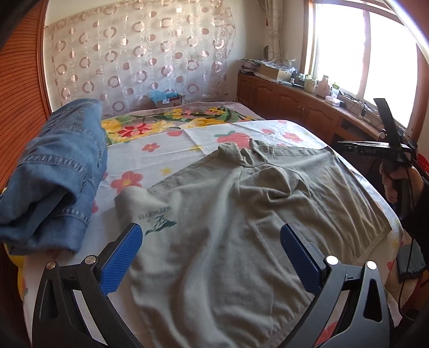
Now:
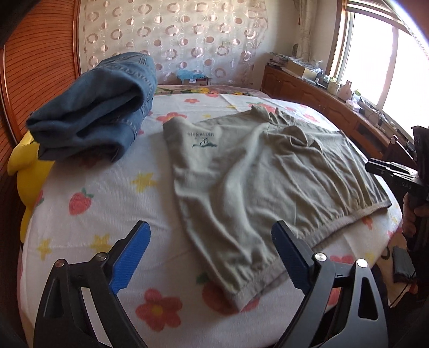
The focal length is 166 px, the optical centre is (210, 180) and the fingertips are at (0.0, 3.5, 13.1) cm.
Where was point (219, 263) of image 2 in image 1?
out of view
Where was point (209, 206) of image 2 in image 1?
[169, 316]
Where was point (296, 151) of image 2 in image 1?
[276, 207]
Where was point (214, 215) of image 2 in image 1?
[175, 327]
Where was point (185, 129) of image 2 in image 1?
[135, 210]
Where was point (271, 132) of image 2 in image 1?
[243, 184]
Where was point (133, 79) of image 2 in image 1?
[55, 175]
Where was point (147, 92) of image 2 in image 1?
[77, 182]
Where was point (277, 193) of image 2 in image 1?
[250, 281]
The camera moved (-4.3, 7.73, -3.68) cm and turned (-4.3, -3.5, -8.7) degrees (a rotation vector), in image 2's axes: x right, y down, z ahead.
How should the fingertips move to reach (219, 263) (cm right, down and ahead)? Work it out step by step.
Match in image 1: out of view, so can't triangulate
Estimated depth: about 10.8 cm
Right of the camera: about 0.7 cm
Down from the camera: about 5.9 cm
From the fingertips = (right, down, depth) - fingertips = (0.7, 5.9, 10.8) - (0.0, 3.5, 13.1) = (0.7, 2.4, -2.3) cm
Between the fingers? maybe
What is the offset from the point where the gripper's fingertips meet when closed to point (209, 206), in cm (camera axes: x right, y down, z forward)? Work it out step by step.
Match in image 1: (169, 316)
Lens distortion: too large to triangulate
Estimated depth: about 14.8 cm
Right of the camera = (x - centre x) * depth / focal length = (209 - 210) * 14.8 / 166 = -0.1 cm
Down from the camera = (y - centre y) * depth / focal length = (206 - 180) * 14.8 / 166 = 2.3 cm
From the fingertips = (right, down, depth) - fingertips = (-0.1, 2.3, 14.8) - (0.0, 3.5, 13.1) = (-0.1, -1.2, 1.7) cm
Between the fingers? no
